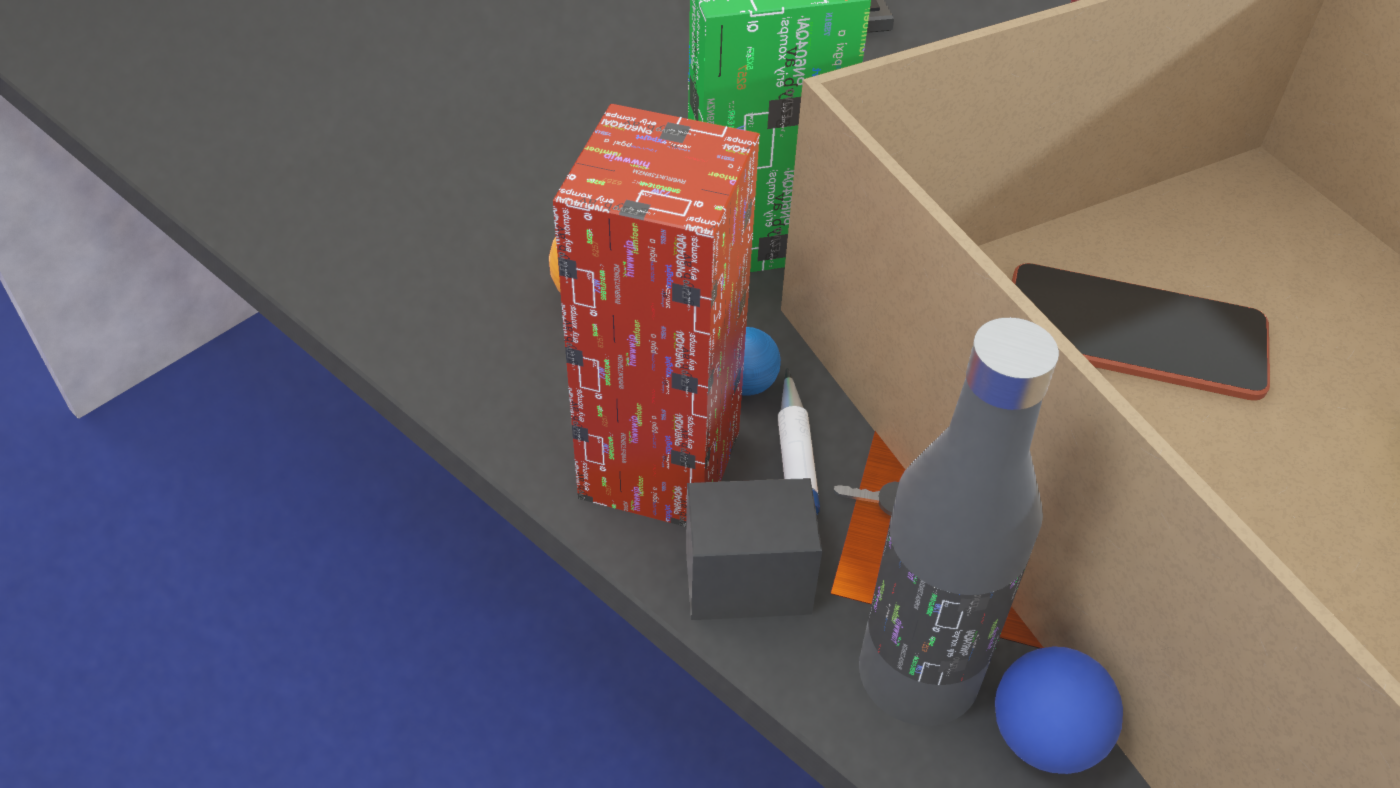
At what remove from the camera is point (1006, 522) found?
1.626 ft

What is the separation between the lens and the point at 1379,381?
75.9 cm

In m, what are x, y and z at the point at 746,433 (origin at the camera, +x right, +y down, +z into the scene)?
(0.027, 0.023, 0.726)

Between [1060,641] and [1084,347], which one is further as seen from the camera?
[1084,347]

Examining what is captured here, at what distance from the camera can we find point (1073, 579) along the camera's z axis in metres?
0.59

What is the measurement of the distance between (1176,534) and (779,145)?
34.2cm

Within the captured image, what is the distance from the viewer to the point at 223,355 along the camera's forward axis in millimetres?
1581

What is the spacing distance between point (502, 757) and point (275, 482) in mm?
445

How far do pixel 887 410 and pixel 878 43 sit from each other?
40.8 cm

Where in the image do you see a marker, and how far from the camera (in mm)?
(796, 438), 702 mm

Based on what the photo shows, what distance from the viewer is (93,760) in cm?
122.2

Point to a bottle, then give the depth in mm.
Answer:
(960, 535), 499 mm

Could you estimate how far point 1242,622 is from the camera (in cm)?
49.0

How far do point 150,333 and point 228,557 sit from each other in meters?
0.32

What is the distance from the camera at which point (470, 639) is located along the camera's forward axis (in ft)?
4.33

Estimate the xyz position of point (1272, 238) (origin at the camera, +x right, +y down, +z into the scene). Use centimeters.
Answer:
(38.2, -10.4, 84.5)

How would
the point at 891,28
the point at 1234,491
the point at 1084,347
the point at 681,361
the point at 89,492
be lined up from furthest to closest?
1. the point at 89,492
2. the point at 891,28
3. the point at 1084,347
4. the point at 1234,491
5. the point at 681,361

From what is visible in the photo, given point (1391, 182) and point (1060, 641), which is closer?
point (1060, 641)

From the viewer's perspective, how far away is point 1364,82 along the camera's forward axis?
0.82 m
